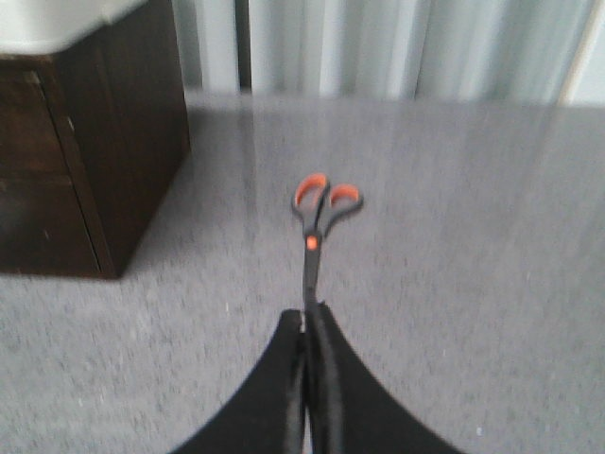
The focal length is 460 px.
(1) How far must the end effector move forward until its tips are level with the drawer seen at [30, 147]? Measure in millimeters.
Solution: 223 mm.
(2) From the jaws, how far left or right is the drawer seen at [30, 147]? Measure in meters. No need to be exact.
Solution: Left: 0.19 m.
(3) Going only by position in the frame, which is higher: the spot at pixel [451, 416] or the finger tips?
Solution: The finger tips.
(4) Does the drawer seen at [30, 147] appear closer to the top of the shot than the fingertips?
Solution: Yes.
